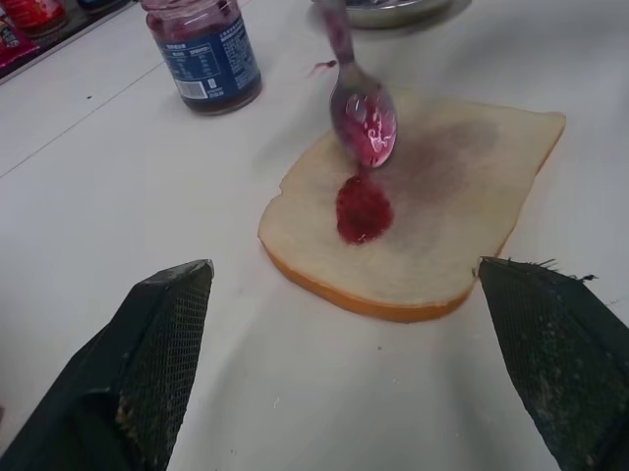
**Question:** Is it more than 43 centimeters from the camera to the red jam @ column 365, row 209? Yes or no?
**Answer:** No

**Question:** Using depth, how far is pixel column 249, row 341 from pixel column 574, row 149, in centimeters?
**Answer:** 17.8 centimeters

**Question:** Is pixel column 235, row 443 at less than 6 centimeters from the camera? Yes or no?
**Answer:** No

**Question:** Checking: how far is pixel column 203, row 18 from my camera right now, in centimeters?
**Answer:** 23.0 centimeters

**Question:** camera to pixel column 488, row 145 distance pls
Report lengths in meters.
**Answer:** 0.186 meters

